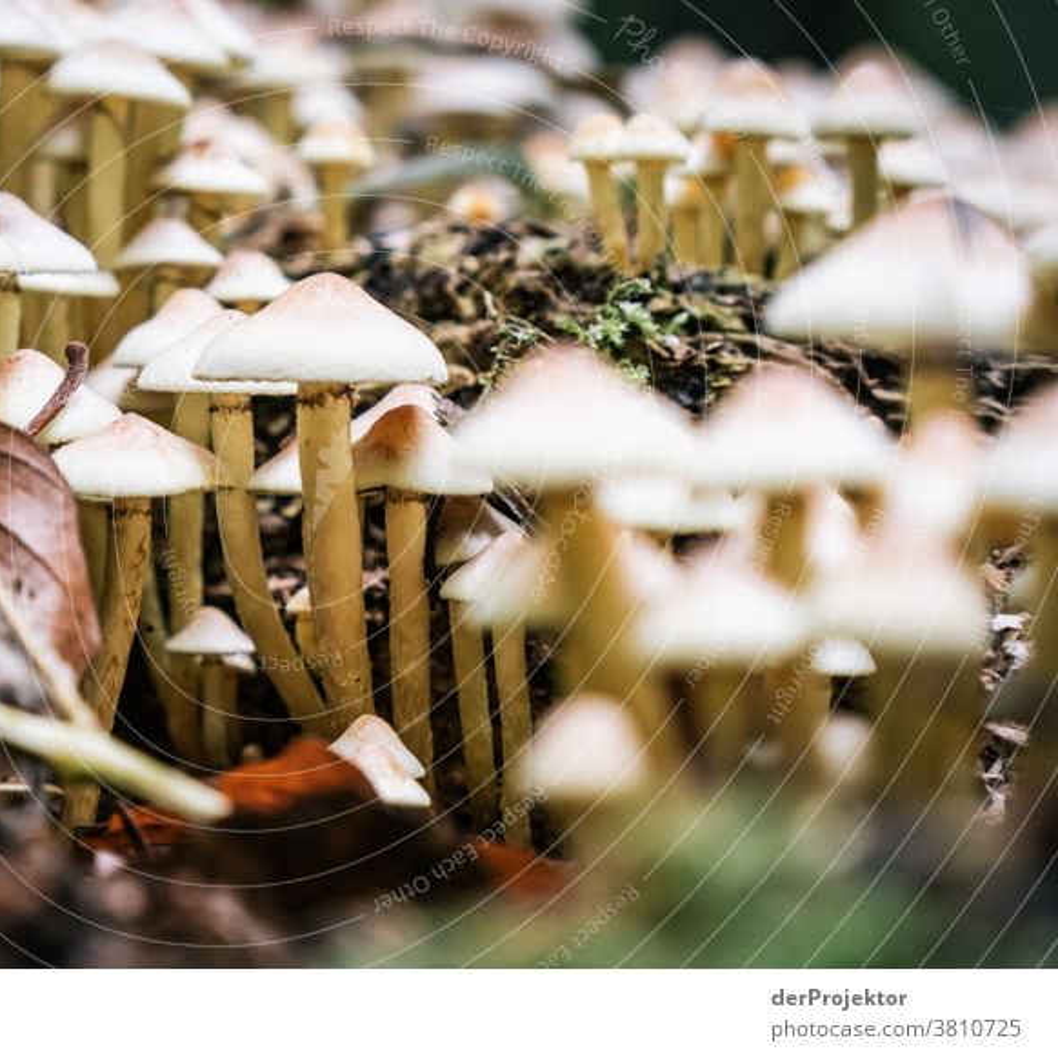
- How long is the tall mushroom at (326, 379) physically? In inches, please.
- 3 inches
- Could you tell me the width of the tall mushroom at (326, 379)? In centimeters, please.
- 4 centimeters
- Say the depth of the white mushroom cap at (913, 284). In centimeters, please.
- 32 centimeters
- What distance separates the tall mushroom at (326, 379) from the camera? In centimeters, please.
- 33 centimeters
